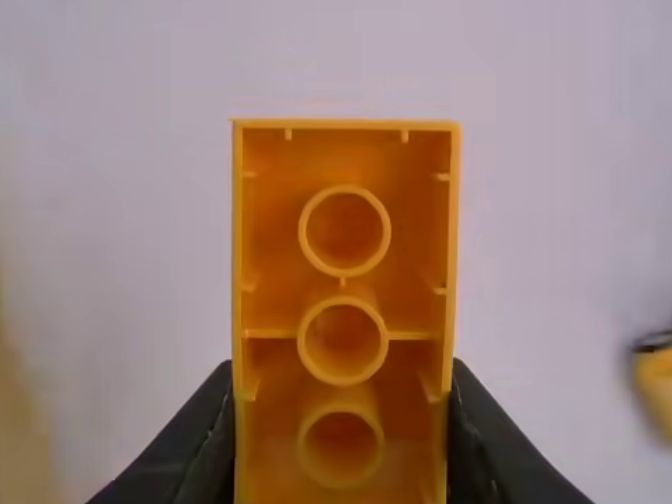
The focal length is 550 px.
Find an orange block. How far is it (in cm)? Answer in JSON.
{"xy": [345, 174], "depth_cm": 9.0}
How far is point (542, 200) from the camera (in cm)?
33.4
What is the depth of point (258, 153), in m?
0.088
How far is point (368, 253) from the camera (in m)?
0.084
